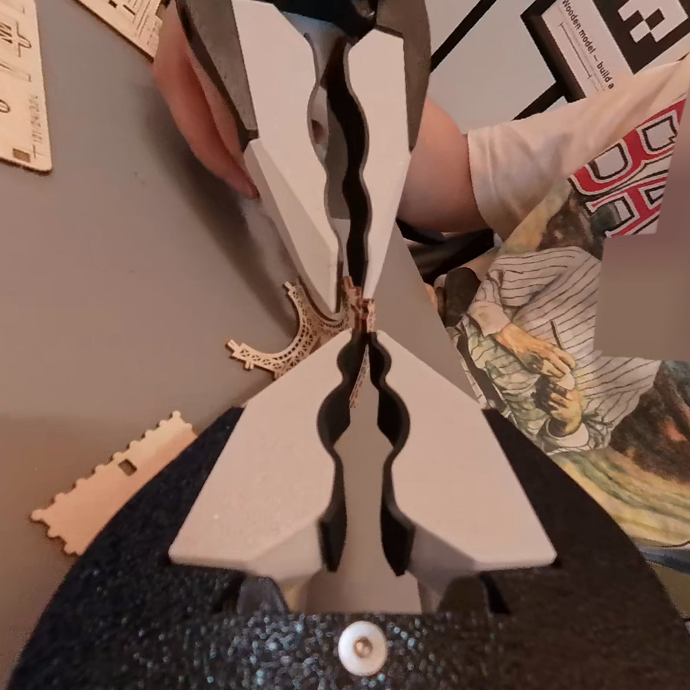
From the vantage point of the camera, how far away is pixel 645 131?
33.0 centimetres

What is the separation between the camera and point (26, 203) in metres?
0.138

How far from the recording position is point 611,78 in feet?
2.032

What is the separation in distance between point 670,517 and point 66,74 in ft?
1.441

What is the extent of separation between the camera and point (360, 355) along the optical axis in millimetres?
132

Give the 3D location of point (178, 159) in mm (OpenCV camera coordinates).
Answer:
(-77, -85, 199)

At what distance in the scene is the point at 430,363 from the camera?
0.281m

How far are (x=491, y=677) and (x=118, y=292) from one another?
5.91 inches

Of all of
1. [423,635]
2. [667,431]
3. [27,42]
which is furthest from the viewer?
[667,431]

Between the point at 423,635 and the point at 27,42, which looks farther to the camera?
the point at 27,42

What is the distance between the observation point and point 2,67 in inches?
6.08

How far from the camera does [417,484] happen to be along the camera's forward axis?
2.93 inches

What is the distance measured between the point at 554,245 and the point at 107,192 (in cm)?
35.1

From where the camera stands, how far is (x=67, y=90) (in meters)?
0.172

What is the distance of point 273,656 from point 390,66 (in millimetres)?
183

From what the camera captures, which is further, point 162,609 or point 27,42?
point 27,42

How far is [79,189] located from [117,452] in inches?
3.86

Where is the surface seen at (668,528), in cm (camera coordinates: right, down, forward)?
(24.4, 13.9, 27.2)

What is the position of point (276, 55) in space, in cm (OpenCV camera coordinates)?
(-2.1, -9.3, 14.0)

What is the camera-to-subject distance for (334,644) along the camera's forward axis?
4.7 centimetres

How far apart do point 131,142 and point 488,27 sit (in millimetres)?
2750

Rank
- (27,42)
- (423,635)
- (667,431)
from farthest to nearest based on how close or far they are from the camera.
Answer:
(667,431)
(27,42)
(423,635)
